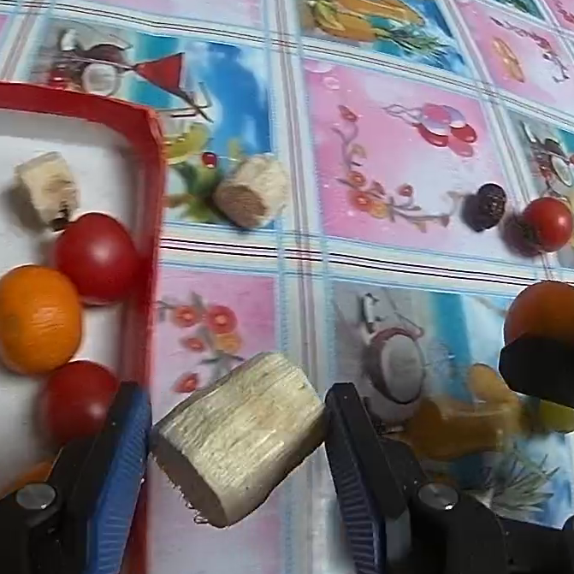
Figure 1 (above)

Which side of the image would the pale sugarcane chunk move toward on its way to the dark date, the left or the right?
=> Right.
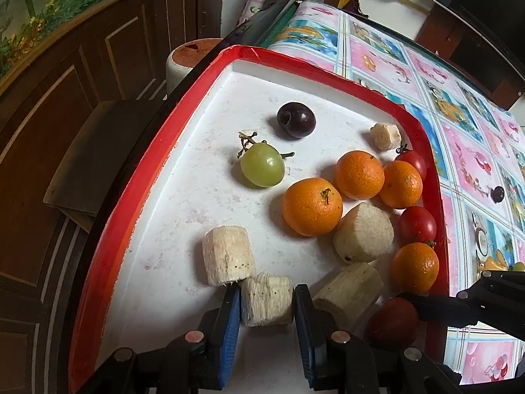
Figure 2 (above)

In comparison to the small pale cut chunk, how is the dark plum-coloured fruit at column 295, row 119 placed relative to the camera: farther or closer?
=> Farther.
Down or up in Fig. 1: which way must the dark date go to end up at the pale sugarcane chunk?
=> Down.
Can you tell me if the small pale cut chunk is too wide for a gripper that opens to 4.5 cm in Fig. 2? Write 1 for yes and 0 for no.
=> 0
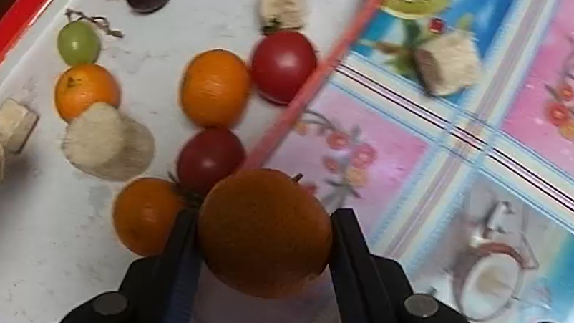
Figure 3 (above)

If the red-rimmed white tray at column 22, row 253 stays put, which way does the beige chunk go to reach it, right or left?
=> Left.
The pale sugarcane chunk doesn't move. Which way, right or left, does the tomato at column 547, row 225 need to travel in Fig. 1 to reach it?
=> Left.
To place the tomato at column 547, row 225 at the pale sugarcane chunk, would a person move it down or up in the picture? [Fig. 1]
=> Down.
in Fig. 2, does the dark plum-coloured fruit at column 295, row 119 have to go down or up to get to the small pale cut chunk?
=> Down.
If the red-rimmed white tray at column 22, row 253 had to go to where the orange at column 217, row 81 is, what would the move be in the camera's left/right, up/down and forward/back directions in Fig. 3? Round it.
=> 11 cm right, 9 cm up, 2 cm back.
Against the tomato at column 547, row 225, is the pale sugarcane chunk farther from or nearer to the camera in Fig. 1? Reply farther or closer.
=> Closer.
